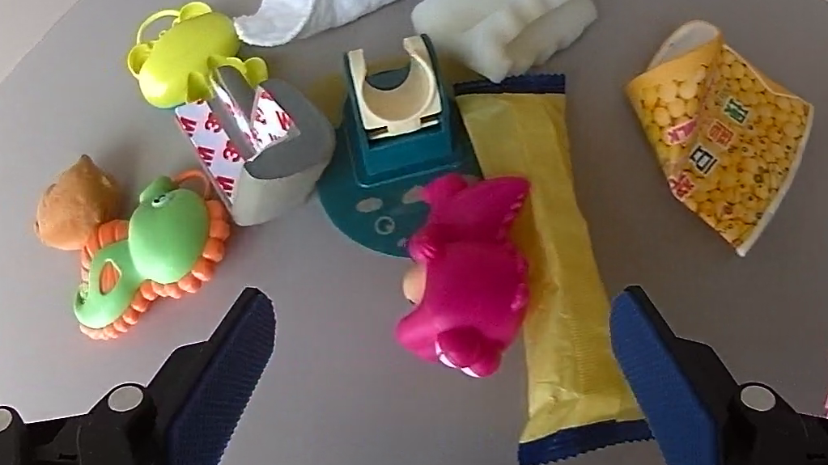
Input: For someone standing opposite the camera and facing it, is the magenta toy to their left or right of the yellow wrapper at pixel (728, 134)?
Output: Right
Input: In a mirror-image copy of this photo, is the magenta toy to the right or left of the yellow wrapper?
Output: Right
